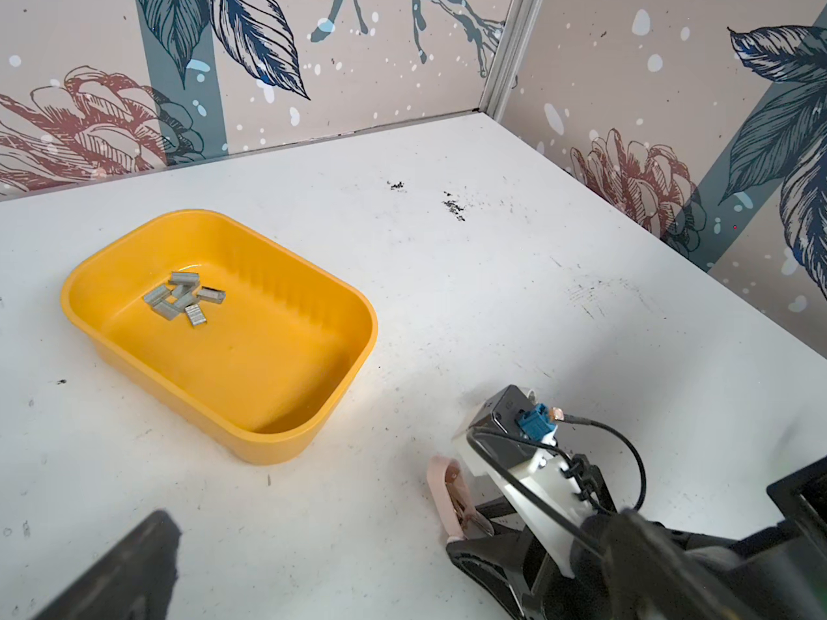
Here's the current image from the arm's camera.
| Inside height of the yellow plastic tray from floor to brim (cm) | 6.4 cm |
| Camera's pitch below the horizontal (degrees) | 46 deg |
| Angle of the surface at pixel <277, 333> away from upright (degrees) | 90 deg |
